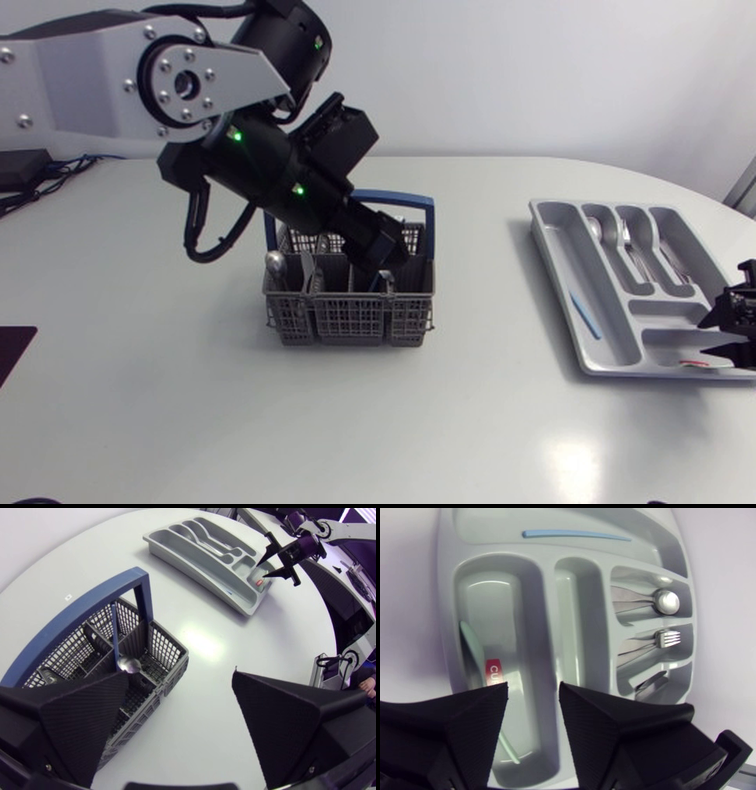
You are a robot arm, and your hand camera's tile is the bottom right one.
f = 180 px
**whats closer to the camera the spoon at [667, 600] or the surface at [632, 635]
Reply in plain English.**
The closer one is the surface at [632, 635].

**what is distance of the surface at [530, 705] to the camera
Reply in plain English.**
About 5.9 in.

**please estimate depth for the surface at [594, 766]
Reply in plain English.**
About 2.8 in from the camera.

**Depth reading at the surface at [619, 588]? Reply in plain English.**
The surface at [619, 588] sits about 8.0 in away.

